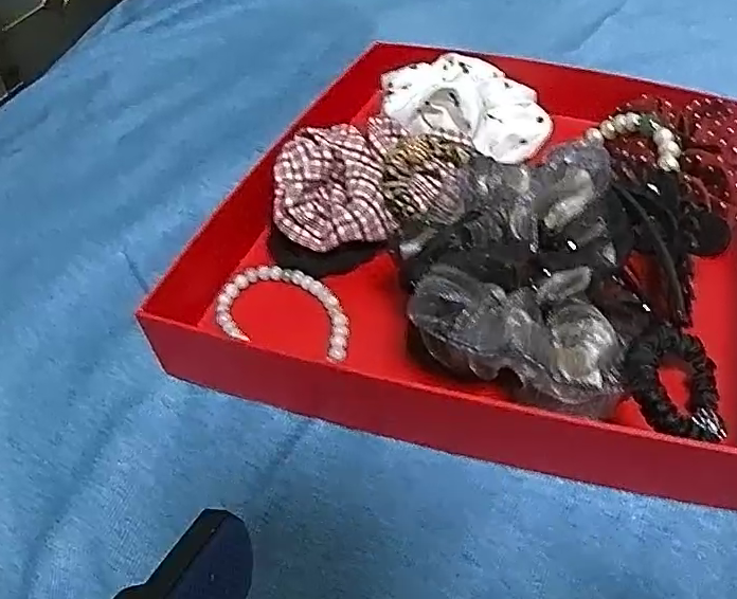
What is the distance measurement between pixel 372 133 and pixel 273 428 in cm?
14.2

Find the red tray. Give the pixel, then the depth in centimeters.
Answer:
[469, 410], 20.0 centimeters

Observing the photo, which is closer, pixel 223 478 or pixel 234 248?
pixel 223 478

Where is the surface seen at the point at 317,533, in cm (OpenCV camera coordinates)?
(-2.0, 7.8, 21.1)

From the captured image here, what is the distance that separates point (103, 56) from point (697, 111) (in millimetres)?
466

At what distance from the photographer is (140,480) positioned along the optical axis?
0.235 meters

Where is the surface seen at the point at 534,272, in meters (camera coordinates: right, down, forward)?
(0.059, -0.010, 0.226)

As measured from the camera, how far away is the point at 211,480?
0.755ft

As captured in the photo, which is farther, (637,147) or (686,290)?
(637,147)

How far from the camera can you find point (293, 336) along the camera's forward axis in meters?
0.265

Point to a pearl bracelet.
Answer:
(284, 304)

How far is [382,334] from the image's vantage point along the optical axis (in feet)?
0.851

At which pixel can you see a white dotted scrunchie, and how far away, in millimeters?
[469, 103], 306 millimeters

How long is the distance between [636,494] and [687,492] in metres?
0.018

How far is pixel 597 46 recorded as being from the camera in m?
0.429

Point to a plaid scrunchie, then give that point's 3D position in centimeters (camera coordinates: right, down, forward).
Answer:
(331, 187), at (-1.7, -4.7, 27.7)

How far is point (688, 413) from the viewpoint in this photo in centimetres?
21.1

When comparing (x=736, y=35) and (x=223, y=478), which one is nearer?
(x=223, y=478)

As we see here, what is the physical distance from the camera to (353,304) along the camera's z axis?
0.274 meters

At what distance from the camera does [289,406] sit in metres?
0.241

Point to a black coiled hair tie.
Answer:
(676, 383)

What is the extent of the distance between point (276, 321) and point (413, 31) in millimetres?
293
